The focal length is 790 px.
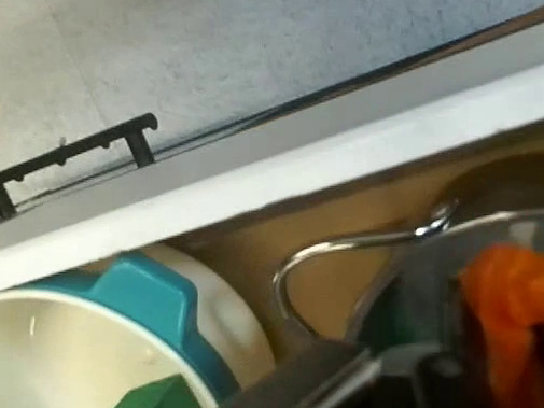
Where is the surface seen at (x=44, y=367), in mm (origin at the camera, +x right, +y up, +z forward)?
(-98, -72, 357)

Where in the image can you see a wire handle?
(345, 244)

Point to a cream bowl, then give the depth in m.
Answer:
[4,401], 0.340 m

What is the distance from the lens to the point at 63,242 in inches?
9.73

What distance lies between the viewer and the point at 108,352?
0.353m

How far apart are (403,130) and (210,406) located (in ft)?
0.402

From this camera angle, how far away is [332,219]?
0.296m

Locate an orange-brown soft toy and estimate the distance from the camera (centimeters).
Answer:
(524,286), 14.6 centimeters

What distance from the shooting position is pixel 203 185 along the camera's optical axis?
22.3cm

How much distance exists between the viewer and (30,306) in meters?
0.338

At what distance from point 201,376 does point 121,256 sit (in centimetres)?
4.7

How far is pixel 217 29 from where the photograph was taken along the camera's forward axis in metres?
0.824

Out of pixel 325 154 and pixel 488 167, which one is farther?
pixel 488 167

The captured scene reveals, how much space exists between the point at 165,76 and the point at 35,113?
174 millimetres

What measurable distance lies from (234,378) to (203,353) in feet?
0.058

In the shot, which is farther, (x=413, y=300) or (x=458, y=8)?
(x=458, y=8)

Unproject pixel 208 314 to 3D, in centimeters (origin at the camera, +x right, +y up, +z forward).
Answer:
(-2.2, -4.0, 28.3)

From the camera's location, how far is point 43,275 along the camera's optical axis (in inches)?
10.09

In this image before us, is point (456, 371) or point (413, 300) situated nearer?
point (456, 371)

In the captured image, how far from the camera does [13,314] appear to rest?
0.332 m
